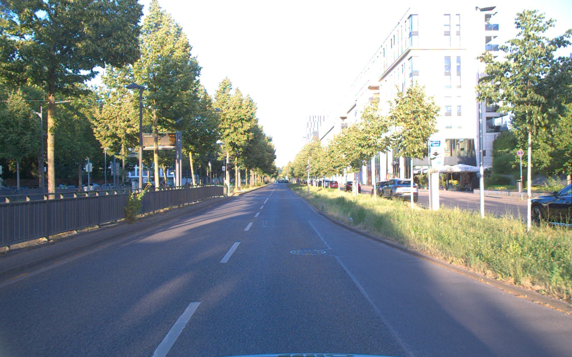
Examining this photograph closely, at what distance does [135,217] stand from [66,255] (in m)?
6.22

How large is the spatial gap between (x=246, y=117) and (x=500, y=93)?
1518 inches

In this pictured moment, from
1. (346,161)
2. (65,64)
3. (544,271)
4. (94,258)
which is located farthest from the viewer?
(346,161)

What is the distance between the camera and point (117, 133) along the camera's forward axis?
1928 inches

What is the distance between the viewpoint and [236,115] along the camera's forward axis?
160 ft

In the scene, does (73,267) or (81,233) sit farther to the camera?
(81,233)

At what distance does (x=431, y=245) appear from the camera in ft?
33.0

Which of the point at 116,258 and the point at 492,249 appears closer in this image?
the point at 492,249

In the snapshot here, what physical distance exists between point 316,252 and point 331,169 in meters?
41.1

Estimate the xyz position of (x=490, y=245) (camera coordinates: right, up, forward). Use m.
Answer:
(3.85, -1.29, 9.26)

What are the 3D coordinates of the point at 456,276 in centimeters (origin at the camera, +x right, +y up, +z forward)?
(268, -156, 779)

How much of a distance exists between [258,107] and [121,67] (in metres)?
39.1

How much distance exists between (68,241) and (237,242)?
3.75 meters

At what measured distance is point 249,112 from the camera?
4864 cm

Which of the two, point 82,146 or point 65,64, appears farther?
point 82,146

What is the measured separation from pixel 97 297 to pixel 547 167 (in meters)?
35.7

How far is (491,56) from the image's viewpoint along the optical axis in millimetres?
12328

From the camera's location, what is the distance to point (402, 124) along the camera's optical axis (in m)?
23.0

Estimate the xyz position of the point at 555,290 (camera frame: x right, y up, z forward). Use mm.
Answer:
(3460, -1431, 6282)

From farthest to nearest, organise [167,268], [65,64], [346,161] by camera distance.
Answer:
[346,161] > [65,64] > [167,268]

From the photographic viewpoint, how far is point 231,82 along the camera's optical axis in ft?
166

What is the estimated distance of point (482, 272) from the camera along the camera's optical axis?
779 centimetres

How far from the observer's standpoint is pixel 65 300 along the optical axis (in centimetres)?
608
